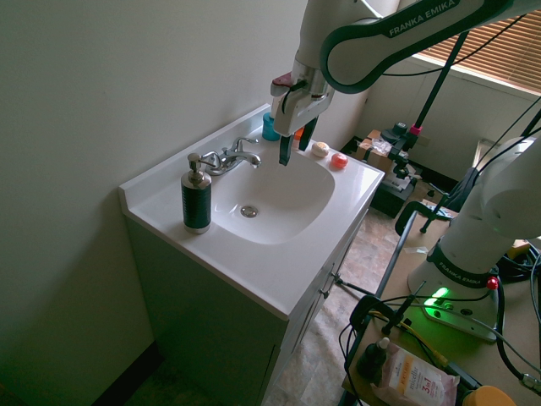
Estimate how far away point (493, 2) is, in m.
0.41
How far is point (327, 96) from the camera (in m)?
0.75
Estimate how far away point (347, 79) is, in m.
0.51
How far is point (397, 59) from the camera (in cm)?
48.2
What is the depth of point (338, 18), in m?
0.56
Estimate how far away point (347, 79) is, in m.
0.51
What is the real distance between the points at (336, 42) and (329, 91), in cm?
16.5
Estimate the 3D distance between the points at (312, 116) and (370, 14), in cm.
22.2
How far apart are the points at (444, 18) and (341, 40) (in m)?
0.14
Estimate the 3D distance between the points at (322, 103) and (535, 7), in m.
0.38
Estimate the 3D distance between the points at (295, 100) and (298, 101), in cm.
0.8
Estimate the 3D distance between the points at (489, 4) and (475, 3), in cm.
1.5
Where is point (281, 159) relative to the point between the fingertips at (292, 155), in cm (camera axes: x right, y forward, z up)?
-2.7, -3.7, -1.5
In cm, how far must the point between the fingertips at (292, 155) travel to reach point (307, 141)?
4.9
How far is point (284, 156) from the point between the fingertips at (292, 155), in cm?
5.5
